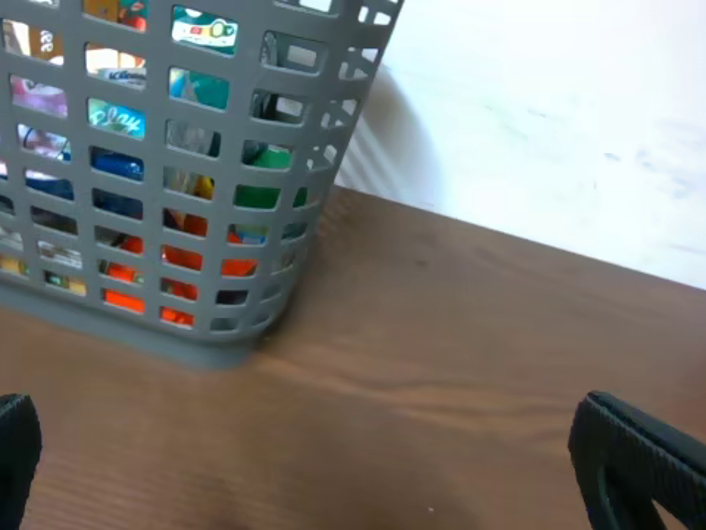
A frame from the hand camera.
The white wall near (581,119) nearer to the lens than the container near (97,162)?
A. No
B. Yes
-> A
What distance separates the container near (97,162) from the spot at pixel (46,370)?
A. 25.4 centimeters
B. 14.2 centimeters
-> B
What's the distance from my viewpoint to the spot at pixel (519,411)?
A. 163.0 centimeters
B. 17.8 centimeters
C. 37.2 centimeters
D. 77.9 centimeters
-> C
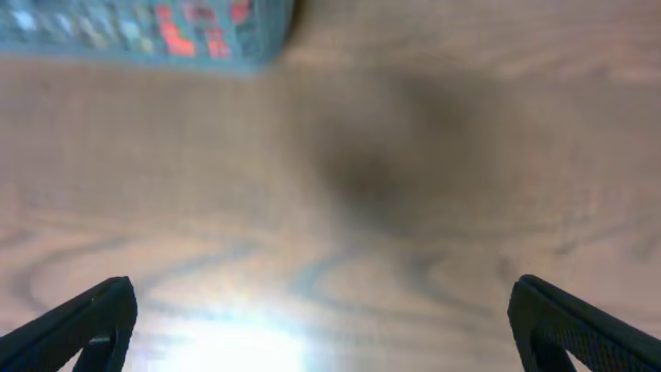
The spot at pixel (533,269) nearer to the lens than the spot at pixel (325,37)?
A. Yes
B. No
-> A
What distance separates the bright glare near (248,346) from the spot at pixel (229,230)?
A. 29.2 centimeters
B. 9.6 centimeters
C. 16.8 centimeters
-> B
What's the distance from my viewpoint to the spot at pixel (229,230)?
A. 54.1 centimeters
B. 29.5 centimeters
C. 99.0 centimeters
-> B
